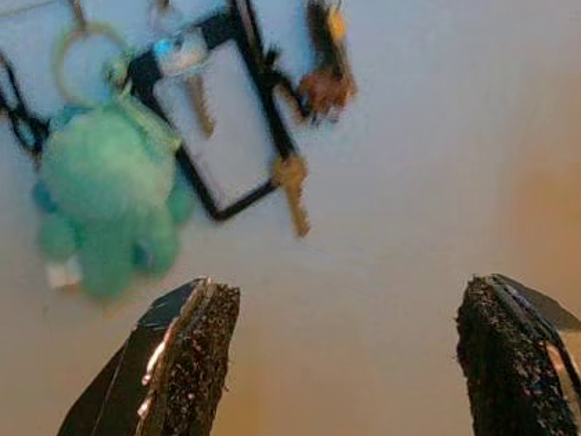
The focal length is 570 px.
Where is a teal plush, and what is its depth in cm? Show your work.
Pixel: (111, 195)
Edge pixels: (92, 110), (128, 284)
Span in the image = sqrt((128 - 92)**2 + (284 - 110)**2) = 178 px
Real span ~ 9.8 cm
Distance = focal length * real span / span in the image = 570 * 9.8 / 178 = 31.4 cm
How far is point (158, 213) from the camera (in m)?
0.313
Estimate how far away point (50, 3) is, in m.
0.268
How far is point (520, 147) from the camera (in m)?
0.372
